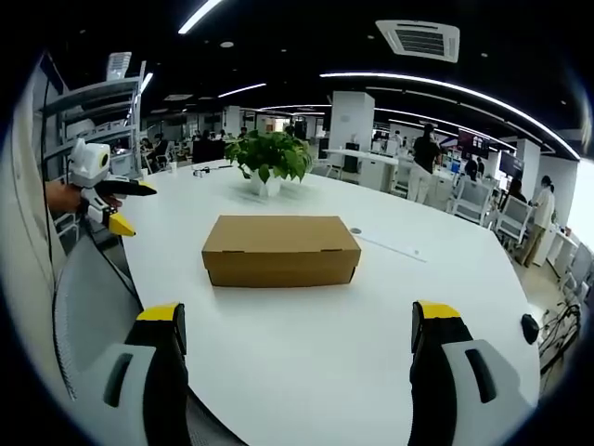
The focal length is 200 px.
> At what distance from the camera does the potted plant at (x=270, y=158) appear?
0.760m
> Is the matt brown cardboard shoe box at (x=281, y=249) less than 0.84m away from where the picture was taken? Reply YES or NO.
YES
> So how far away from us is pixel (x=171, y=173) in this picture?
1.314m
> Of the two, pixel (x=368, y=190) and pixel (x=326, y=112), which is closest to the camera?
pixel (x=368, y=190)
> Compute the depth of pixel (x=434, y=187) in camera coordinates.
2.335m
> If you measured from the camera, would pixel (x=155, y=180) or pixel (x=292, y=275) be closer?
pixel (x=292, y=275)
